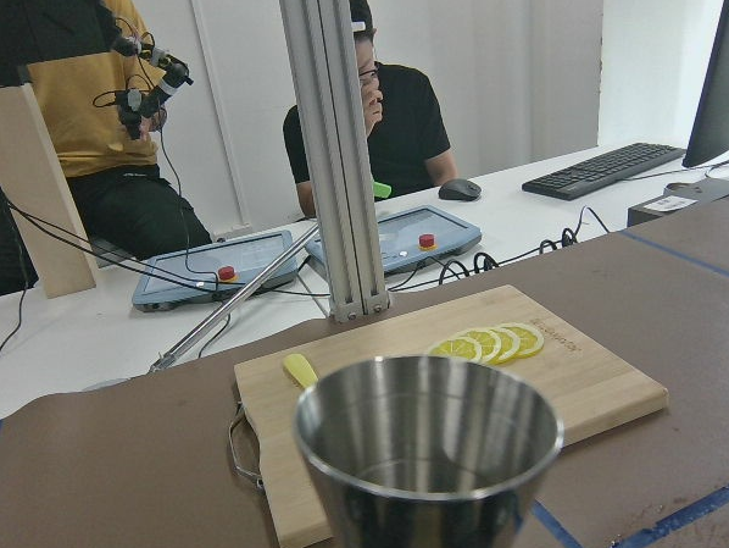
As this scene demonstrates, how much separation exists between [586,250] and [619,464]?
398 millimetres

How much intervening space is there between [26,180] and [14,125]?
9.8cm

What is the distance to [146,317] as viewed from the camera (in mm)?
988

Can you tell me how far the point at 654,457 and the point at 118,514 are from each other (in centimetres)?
41.1

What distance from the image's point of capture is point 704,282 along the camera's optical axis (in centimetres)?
64.2

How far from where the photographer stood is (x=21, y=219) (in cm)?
106.5

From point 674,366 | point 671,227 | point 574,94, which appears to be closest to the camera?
point 674,366

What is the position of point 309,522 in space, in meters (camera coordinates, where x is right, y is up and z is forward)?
(-0.038, -0.170, 0.384)

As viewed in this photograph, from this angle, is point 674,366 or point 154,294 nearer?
point 674,366

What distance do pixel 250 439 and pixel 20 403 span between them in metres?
0.493

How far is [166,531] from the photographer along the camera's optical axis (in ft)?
1.366

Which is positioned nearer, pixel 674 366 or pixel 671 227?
pixel 674 366

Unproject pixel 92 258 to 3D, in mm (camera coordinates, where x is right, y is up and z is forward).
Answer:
(-557, 32, 1165)

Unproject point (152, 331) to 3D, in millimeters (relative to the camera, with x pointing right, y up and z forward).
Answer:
(-350, -95, 941)

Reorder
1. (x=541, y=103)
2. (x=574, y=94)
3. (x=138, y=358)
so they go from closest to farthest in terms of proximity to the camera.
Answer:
(x=138, y=358), (x=574, y=94), (x=541, y=103)

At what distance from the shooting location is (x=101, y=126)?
57.61 inches

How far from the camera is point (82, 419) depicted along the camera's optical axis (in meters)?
0.560

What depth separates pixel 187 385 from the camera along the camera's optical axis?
1.935ft

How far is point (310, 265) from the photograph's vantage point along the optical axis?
110.8cm

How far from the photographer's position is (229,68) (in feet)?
7.635

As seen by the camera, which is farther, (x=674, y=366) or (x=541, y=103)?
(x=541, y=103)

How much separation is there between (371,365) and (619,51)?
2.383m

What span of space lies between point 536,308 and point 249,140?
2.058 m
